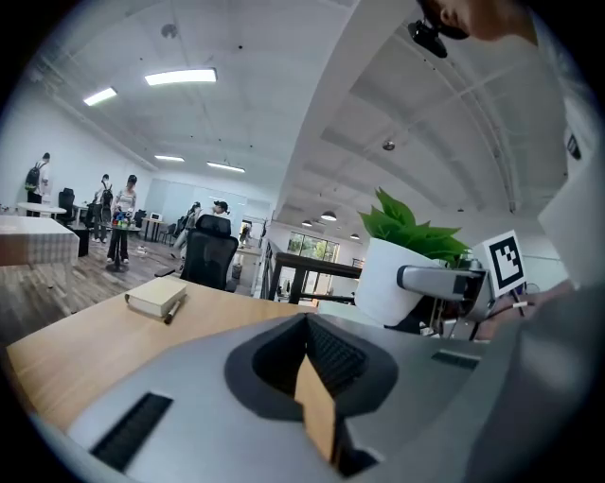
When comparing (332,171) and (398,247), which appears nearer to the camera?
(398,247)

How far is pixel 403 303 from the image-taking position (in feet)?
0.493

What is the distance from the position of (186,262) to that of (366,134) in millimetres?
3689

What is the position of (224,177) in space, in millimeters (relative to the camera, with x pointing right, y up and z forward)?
(-2819, 2355, 4566)

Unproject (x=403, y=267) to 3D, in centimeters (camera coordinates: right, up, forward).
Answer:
(10.8, -2.8, 13.2)

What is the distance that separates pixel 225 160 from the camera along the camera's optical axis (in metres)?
4.402

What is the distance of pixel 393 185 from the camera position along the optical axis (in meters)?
3.860

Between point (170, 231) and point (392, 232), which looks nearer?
point (392, 232)

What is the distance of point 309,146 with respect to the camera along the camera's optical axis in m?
1.386

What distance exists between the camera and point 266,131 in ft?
9.953

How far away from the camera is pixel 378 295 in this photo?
161 mm

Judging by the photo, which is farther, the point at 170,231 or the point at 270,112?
the point at 170,231

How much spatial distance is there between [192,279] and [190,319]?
99.5 centimetres

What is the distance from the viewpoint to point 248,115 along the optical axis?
2.510m

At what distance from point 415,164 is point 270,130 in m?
3.697

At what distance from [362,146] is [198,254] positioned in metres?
3.721

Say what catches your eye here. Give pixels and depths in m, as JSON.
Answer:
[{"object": "white pot", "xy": [387, 283], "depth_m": 0.153}]

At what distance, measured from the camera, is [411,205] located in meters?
4.545
